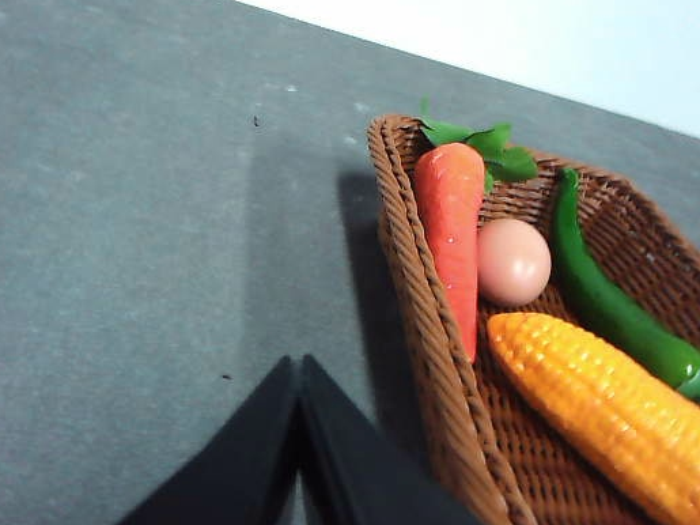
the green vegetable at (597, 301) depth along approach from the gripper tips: 0.21m
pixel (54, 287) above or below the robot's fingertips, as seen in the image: above
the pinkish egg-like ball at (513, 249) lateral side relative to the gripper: right
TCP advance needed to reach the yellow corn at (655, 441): 0.09m
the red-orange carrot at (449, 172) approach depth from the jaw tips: 0.23m
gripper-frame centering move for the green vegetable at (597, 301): 0.17m to the right and 0.09m down
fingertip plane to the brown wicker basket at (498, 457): 0.05m
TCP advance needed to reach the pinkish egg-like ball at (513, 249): 0.20m
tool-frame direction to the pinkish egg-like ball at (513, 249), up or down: down
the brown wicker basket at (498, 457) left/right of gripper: right
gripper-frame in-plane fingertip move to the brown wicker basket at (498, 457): 0.06m to the right and 0.06m down
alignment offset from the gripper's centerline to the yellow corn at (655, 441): 0.14m to the right and 0.09m down
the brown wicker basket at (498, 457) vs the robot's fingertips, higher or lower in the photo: lower
